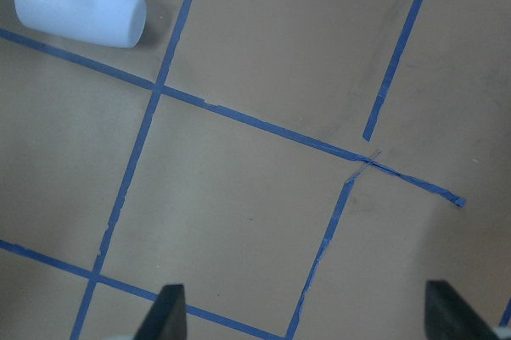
how far left or right do the fingers have to go to be in line with the cup @ (66, 0)
Use centimeters. Format: JSON Count right as positive.
=> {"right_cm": -21.4}
How far away does the cup @ (66, 0) sit from the point where this was shot (centimeters)? Format: JSON
=> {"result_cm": 38.1}
